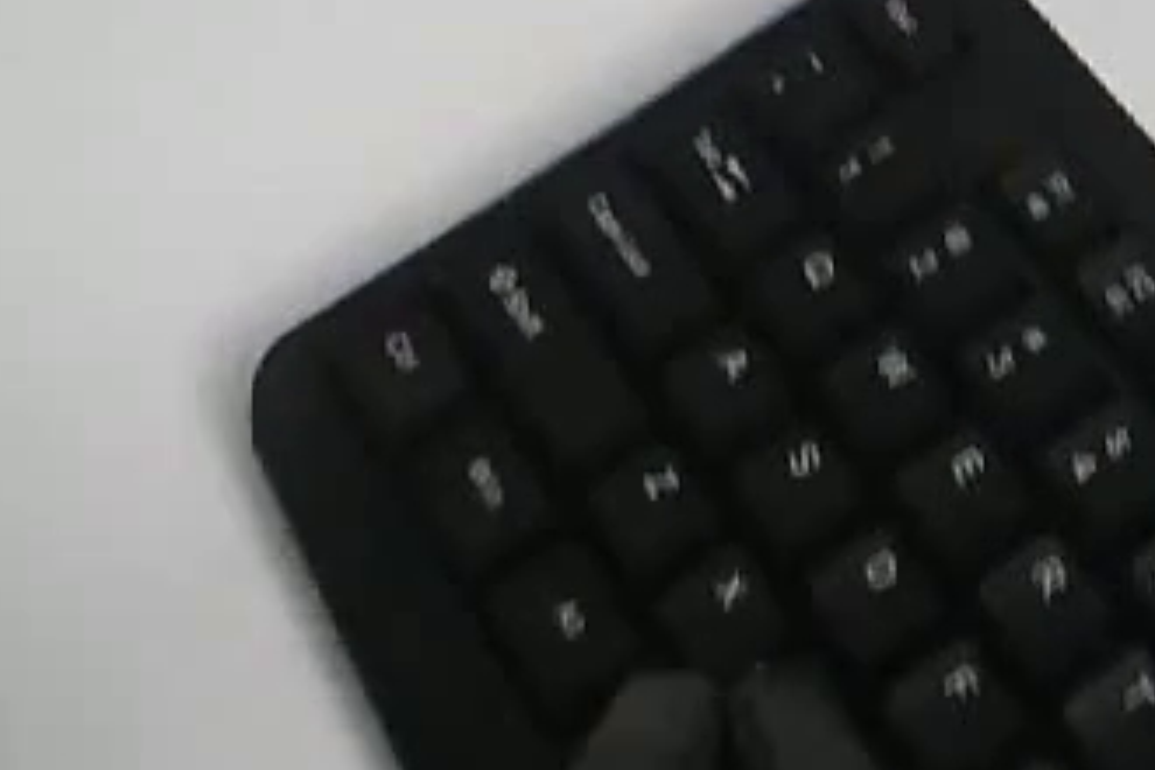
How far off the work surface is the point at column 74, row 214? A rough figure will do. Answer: 0 cm
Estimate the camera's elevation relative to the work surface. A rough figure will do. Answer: 25 cm
